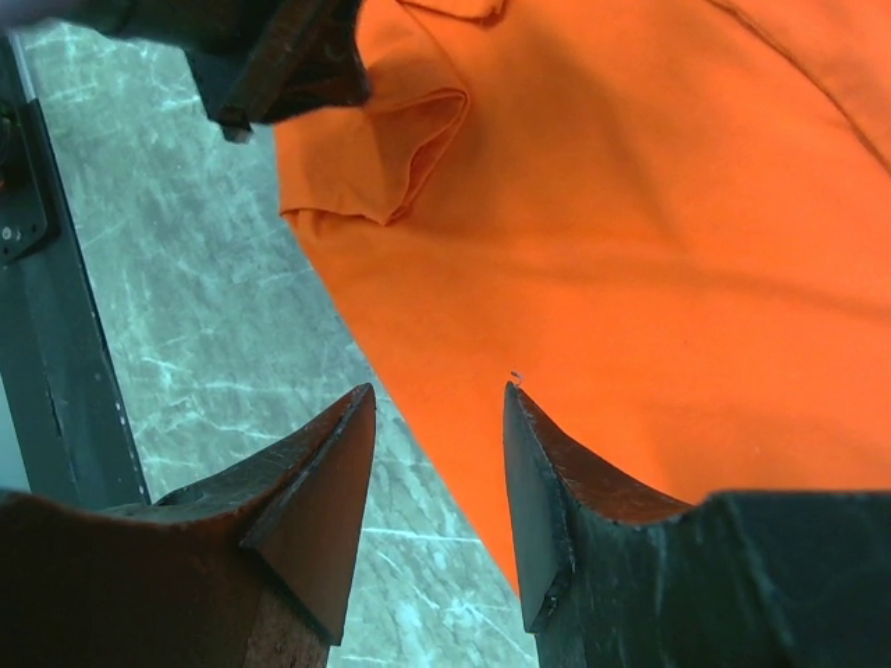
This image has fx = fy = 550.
How far to the side of the end effector does the cloth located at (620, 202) lie?

Right by 8.3 cm.

Find the depth of the cloth.

Roughly 26.2 cm.

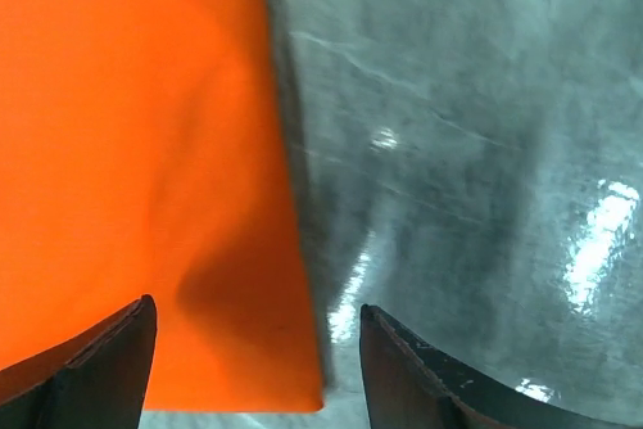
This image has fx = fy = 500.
How far to the side of the end effector does the orange fabric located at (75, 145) lie?

Left by 6.6 cm.

Find the depth of the orange fabric.

Roughly 17.7 cm.

